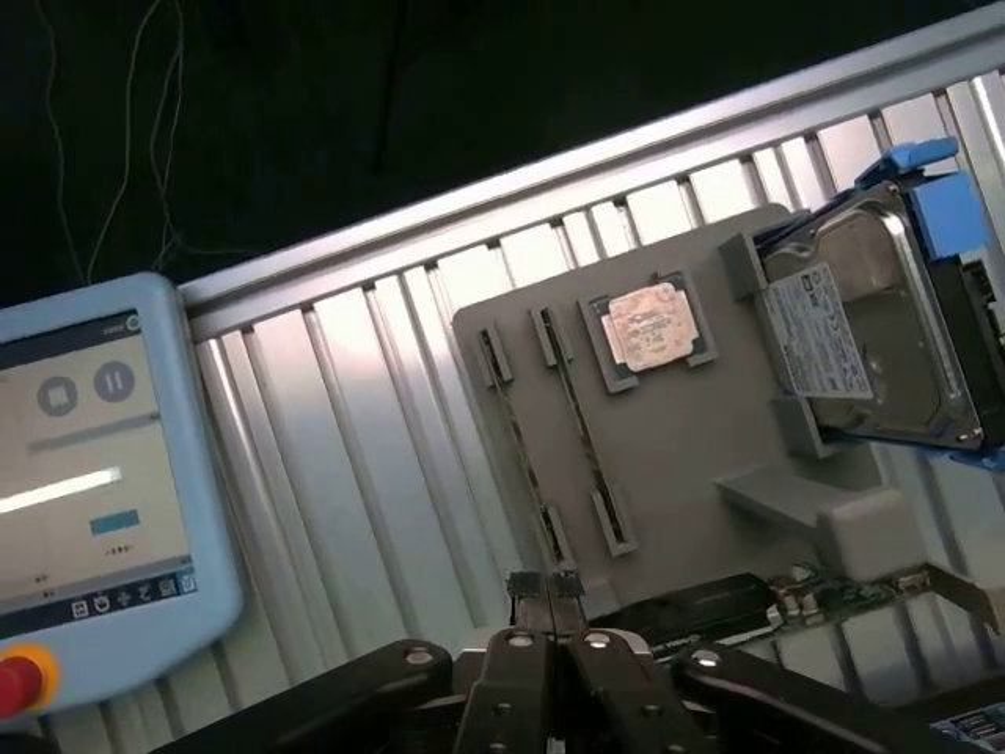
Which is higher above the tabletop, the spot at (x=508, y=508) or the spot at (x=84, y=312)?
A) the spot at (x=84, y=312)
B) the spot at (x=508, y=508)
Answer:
A)
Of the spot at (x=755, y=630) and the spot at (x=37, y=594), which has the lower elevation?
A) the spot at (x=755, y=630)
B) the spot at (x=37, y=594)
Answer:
B)
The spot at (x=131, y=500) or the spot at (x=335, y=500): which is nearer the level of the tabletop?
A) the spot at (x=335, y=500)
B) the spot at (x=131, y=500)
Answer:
A)
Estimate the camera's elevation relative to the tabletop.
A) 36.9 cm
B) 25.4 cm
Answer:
A)
